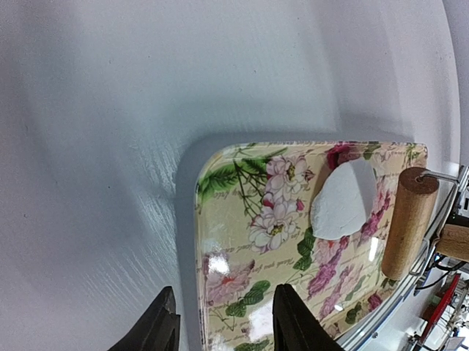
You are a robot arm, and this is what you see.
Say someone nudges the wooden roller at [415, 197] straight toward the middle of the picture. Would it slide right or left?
left
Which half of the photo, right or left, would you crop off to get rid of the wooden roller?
right
